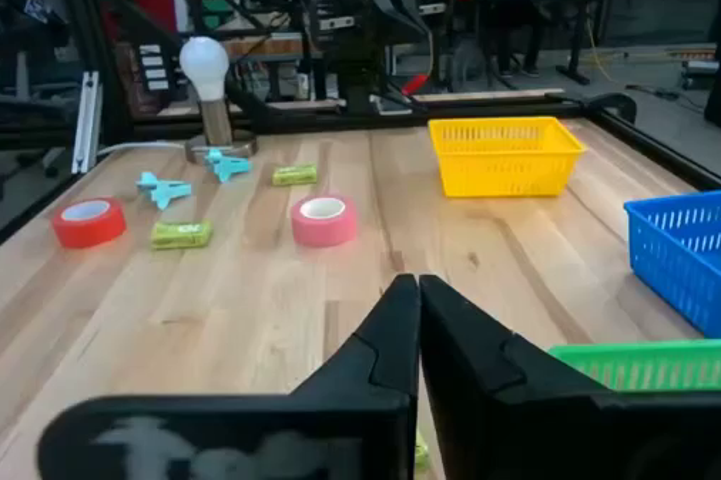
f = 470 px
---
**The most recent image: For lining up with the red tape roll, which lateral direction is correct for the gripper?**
left

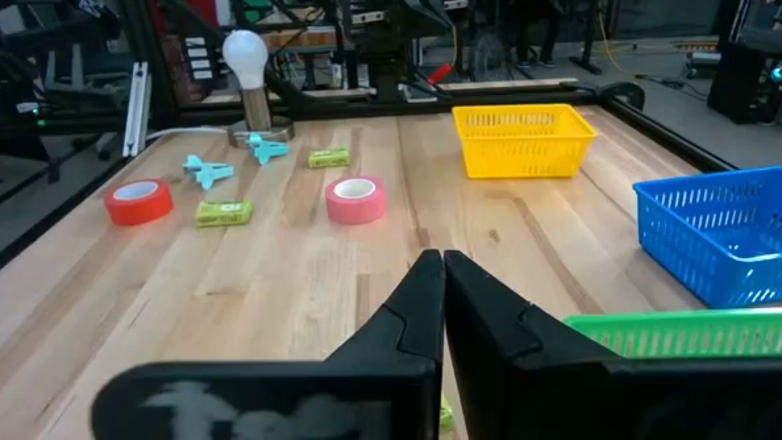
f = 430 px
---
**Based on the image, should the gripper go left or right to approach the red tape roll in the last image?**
left

